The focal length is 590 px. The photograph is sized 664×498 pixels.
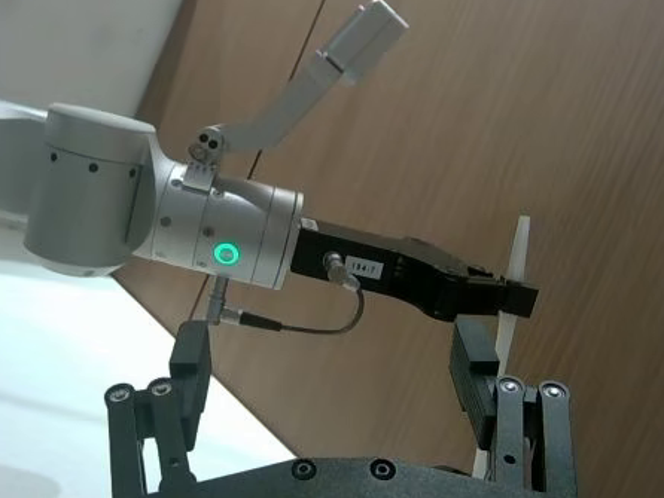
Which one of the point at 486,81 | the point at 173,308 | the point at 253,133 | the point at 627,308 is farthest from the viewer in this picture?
the point at 173,308

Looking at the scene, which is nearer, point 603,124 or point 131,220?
point 131,220

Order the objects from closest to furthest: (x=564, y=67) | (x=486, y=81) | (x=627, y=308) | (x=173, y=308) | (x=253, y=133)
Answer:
(x=253, y=133) → (x=627, y=308) → (x=564, y=67) → (x=486, y=81) → (x=173, y=308)

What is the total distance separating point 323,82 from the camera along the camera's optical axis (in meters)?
0.305

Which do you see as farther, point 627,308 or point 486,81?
point 486,81

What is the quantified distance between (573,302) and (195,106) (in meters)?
0.620

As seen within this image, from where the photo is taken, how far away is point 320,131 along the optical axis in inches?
26.94

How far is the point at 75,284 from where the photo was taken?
783mm

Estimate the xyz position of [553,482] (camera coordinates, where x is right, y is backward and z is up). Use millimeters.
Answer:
(48, -135, -51)

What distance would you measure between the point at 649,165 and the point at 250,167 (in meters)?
0.463

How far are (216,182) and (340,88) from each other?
0.398m

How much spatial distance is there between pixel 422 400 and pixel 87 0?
0.752 metres

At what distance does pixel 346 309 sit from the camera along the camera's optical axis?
614 millimetres

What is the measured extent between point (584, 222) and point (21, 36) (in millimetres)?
786

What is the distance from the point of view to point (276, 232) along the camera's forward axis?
1.017 feet

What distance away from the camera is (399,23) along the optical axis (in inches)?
11.72

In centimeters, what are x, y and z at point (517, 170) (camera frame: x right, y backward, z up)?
(16.1, -51.9, 7.0)

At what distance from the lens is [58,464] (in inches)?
17.35

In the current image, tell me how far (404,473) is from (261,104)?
0.701 meters

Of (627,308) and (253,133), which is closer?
(253,133)

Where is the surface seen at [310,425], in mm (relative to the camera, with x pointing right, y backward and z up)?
(-23, -620, -183)

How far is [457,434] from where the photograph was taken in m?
0.514

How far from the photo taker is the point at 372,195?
2.026 feet
